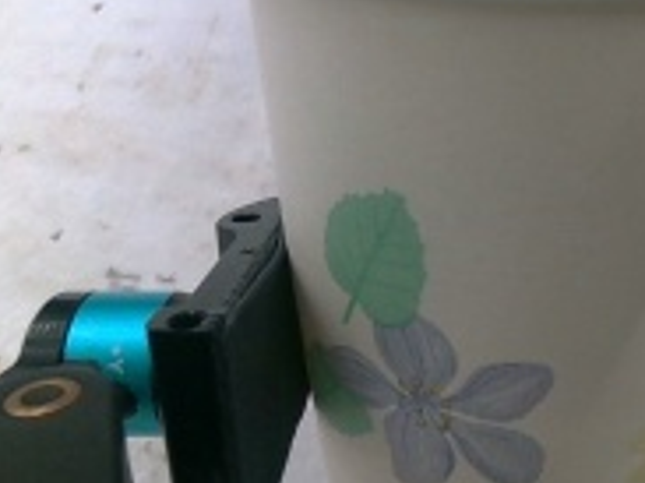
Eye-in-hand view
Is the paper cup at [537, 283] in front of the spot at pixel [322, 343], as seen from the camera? yes
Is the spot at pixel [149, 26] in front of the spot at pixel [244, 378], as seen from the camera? no
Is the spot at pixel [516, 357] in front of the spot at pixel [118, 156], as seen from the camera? yes
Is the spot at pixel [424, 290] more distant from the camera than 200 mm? no
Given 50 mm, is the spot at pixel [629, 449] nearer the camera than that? no
